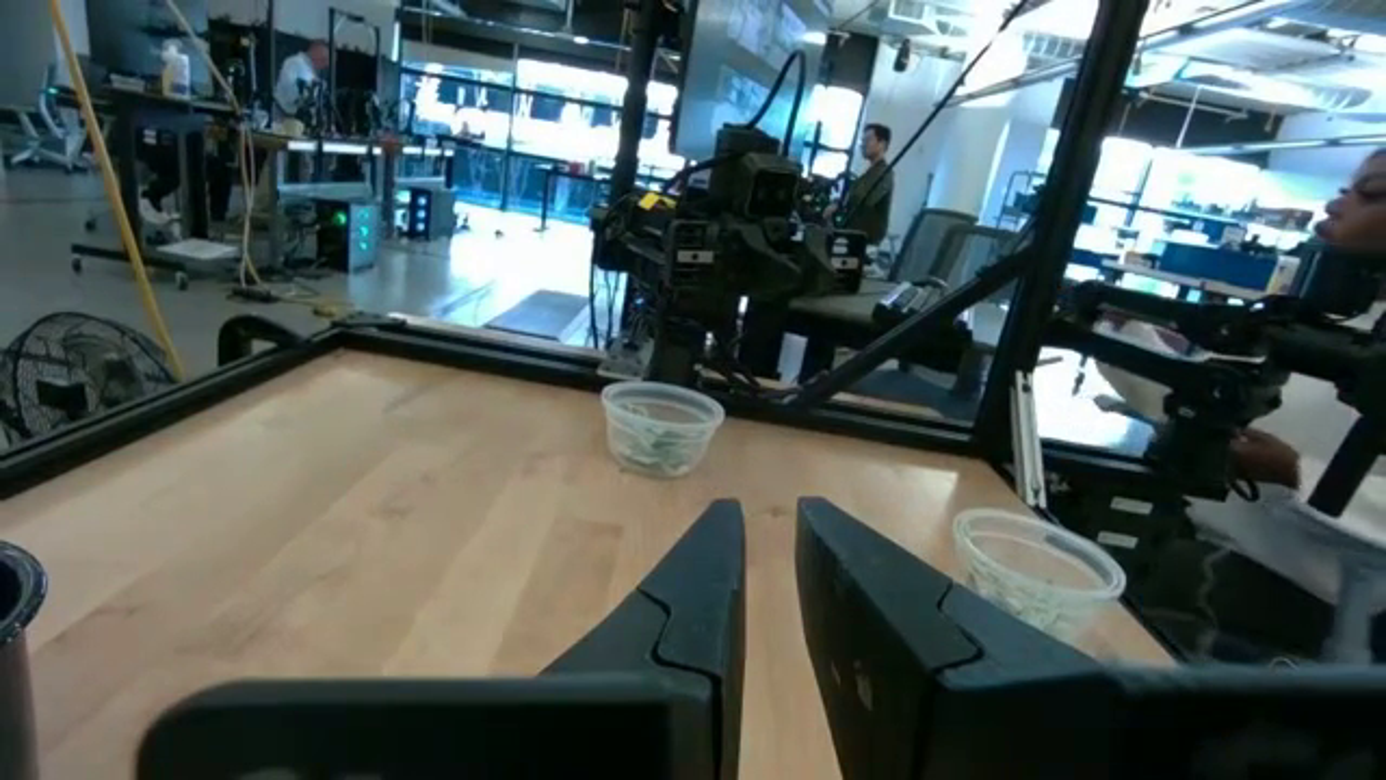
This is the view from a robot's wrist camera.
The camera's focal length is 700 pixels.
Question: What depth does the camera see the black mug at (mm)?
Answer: 223 mm

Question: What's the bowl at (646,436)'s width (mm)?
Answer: 91 mm

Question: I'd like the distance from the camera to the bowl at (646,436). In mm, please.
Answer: 575 mm

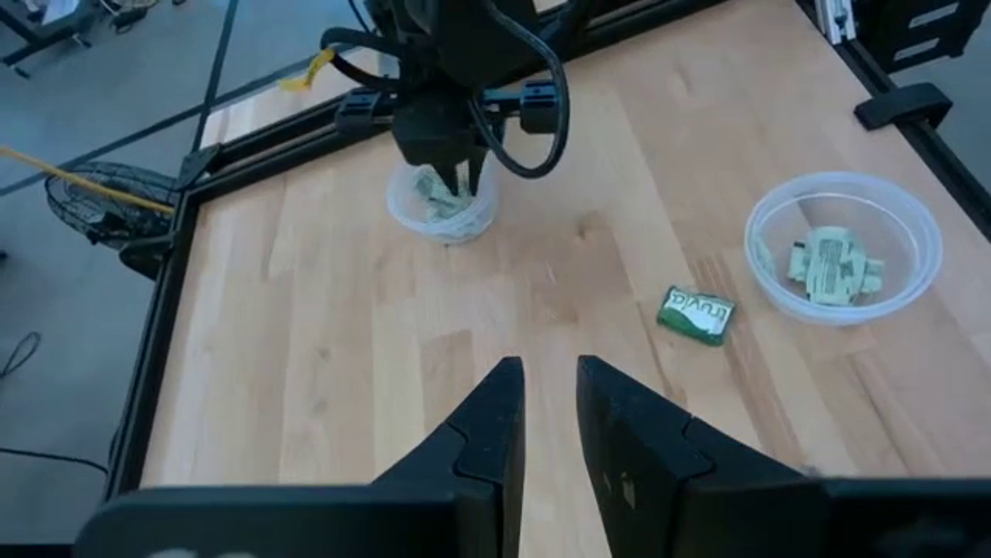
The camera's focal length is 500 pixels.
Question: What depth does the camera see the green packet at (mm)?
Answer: 369 mm

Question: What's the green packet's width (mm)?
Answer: 33 mm

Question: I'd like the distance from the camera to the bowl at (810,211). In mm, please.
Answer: 385 mm

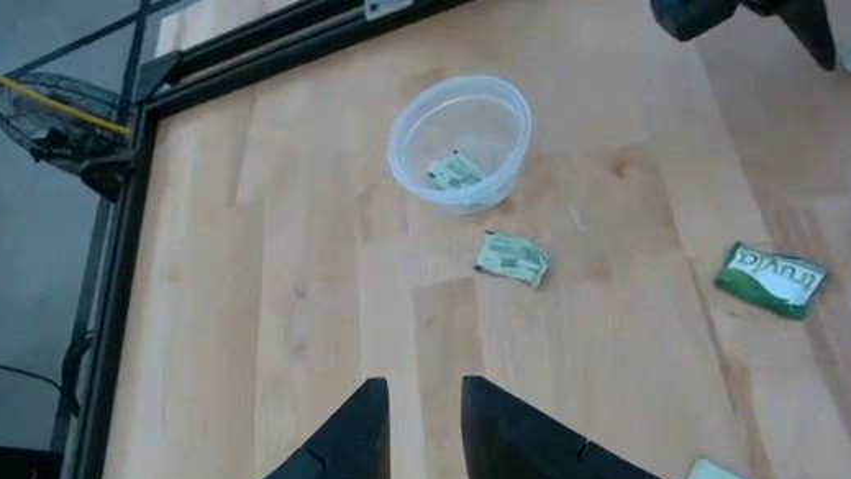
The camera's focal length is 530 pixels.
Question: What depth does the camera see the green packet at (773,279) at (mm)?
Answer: 314 mm

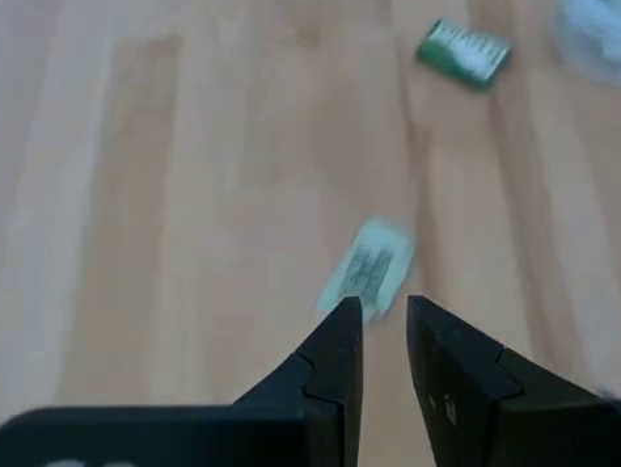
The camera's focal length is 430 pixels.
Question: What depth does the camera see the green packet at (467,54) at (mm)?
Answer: 248 mm

